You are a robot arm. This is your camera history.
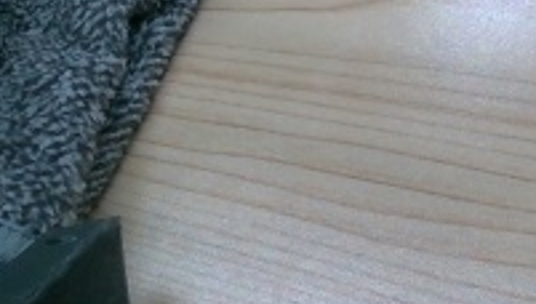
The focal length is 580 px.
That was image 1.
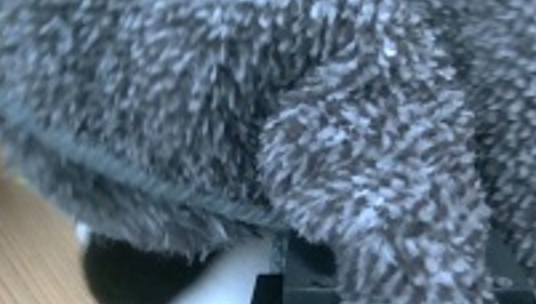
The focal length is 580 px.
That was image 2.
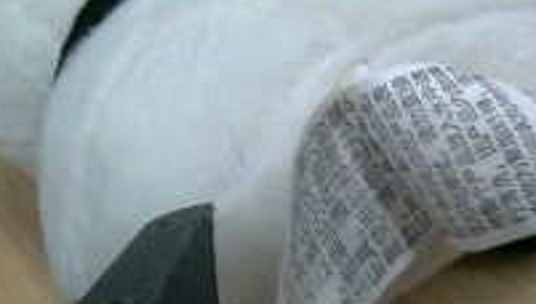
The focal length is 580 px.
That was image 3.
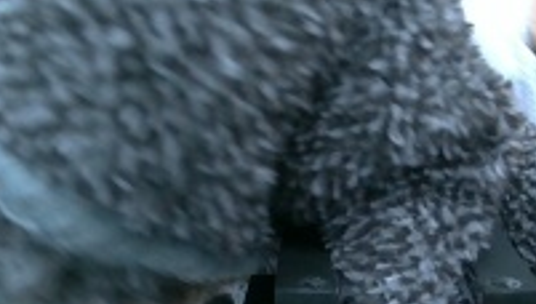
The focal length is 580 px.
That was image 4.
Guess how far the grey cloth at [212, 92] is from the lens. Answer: 9 cm
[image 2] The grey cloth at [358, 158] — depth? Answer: 8 cm
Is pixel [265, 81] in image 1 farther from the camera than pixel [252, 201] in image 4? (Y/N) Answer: Y
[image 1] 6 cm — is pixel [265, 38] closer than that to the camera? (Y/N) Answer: N
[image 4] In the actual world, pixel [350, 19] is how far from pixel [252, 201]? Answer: 3 cm
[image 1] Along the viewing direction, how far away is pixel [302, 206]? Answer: 11 cm
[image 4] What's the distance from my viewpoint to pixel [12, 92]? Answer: 8 cm
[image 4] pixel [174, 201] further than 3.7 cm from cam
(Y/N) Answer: Y
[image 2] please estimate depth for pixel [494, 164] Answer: 10 cm
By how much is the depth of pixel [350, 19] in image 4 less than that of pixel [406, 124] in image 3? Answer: 3 cm
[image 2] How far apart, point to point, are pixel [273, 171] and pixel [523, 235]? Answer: 5 cm
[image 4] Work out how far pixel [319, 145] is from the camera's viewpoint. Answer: 8 cm
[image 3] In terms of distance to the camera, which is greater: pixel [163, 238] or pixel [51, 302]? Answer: Pixel [51, 302]
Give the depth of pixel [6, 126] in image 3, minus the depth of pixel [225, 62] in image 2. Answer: 14 cm
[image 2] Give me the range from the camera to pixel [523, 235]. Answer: 10 cm
